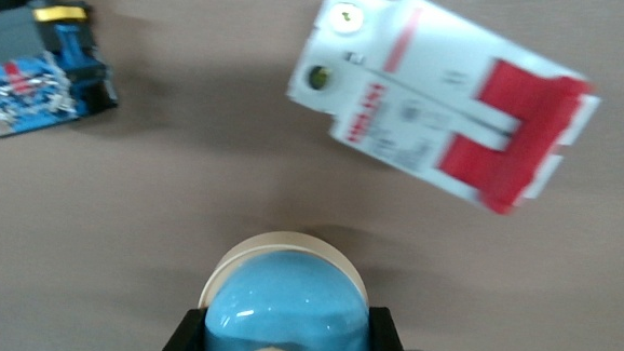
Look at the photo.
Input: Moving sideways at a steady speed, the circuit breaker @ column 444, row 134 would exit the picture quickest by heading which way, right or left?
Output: right
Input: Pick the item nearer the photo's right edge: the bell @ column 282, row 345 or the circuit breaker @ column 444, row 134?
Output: the circuit breaker
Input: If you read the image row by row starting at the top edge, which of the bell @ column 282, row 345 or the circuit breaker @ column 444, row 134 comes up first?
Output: the circuit breaker
